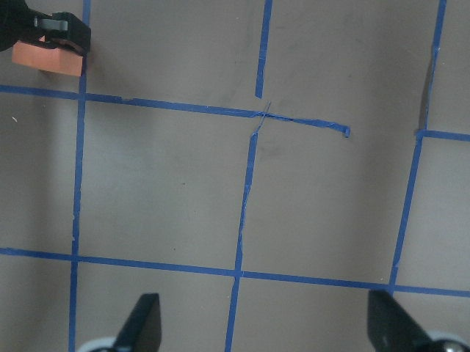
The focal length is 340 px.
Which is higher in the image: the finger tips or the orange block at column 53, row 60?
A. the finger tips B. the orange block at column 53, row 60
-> B
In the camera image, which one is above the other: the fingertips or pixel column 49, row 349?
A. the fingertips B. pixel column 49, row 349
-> A
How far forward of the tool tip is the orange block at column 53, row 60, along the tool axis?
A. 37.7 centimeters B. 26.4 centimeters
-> B
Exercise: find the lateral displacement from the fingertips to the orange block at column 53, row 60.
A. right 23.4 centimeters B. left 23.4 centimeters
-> B
